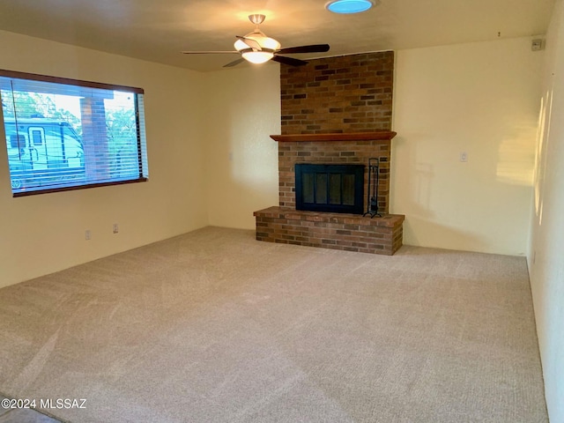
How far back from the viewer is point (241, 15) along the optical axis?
11.0 ft

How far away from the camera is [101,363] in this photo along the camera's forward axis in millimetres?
2475

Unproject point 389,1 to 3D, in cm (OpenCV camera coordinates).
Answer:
(79, -155, 302)

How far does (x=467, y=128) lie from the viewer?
15.2 feet

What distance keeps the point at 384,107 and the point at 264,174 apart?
6.33 feet

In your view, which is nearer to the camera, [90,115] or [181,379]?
[181,379]

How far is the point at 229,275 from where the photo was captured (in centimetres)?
405

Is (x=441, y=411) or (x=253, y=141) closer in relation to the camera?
(x=441, y=411)

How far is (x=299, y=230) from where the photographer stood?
204 inches

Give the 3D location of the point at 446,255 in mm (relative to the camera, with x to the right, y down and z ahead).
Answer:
(1875, 498, 4656)

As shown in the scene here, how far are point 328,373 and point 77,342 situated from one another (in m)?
1.69

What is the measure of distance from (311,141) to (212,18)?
2.31 m

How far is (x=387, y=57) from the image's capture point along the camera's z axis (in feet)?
16.0

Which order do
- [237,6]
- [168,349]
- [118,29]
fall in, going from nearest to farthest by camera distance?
1. [168,349]
2. [237,6]
3. [118,29]

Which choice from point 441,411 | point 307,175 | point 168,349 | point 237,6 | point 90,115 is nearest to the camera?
point 441,411

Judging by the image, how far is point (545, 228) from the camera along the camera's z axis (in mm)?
2738

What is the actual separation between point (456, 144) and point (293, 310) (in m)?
2.91

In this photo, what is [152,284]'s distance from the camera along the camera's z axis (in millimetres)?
3846

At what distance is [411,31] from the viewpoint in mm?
3938

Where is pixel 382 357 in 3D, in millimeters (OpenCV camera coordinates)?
(615, 896, 2508)

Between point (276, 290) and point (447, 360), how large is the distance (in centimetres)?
157

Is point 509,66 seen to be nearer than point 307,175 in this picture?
Yes

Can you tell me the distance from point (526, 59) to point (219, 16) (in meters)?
3.20
